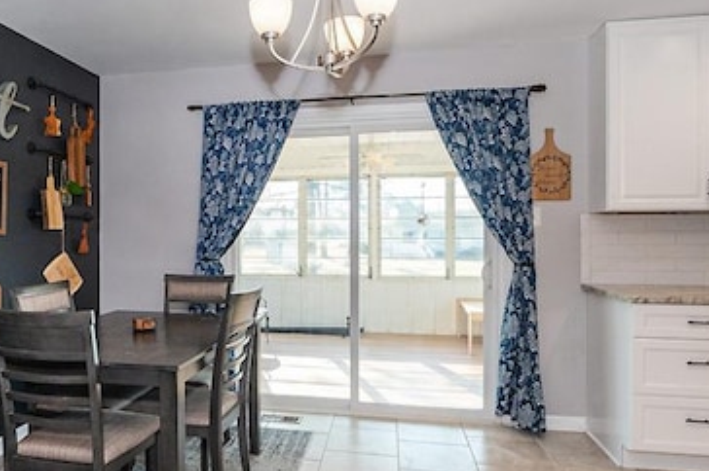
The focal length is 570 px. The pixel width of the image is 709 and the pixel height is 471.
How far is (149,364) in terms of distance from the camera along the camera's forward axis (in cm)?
198

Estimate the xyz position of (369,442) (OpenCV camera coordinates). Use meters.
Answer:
(0.06, 1.25, 3.51)

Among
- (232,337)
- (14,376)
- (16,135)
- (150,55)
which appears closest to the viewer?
(14,376)

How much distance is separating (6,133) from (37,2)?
29.5 inches

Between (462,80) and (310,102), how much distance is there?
1.01 m

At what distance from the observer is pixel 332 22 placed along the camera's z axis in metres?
2.18

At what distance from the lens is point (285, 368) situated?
424 cm

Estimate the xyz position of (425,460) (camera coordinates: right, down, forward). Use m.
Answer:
(0.37, 1.25, 3.28)

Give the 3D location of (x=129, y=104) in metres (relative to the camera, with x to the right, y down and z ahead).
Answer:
(-1.72, -1.00, 4.10)

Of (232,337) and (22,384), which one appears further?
(232,337)

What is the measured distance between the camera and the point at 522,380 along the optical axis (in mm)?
3834

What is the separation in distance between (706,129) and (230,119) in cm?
283

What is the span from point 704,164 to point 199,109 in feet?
10.2

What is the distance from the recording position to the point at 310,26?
3.11 meters

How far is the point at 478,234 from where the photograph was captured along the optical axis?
409 cm

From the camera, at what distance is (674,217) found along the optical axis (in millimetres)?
3874

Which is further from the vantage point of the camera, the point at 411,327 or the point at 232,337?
the point at 411,327

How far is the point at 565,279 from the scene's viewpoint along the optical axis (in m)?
3.95

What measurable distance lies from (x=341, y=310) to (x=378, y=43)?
1.83 metres

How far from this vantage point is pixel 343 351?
4.15 meters

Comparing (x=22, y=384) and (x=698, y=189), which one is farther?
(x=698, y=189)

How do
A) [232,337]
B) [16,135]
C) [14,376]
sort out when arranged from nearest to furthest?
1. [14,376]
2. [232,337]
3. [16,135]

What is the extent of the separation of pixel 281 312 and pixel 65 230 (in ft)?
5.45
